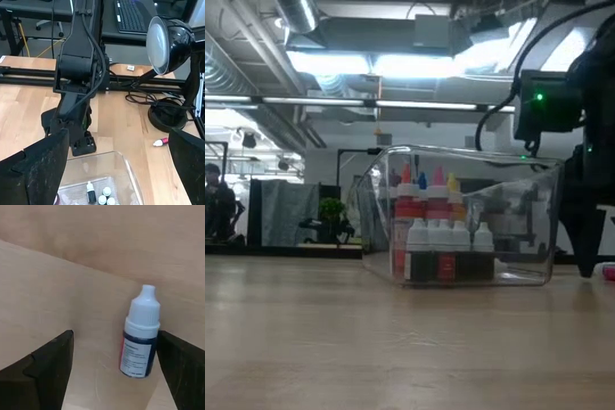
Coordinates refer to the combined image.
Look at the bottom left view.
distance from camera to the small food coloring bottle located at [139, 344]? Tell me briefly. I'd say 93 mm.
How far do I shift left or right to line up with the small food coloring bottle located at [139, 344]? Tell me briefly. Something like 9 mm right.
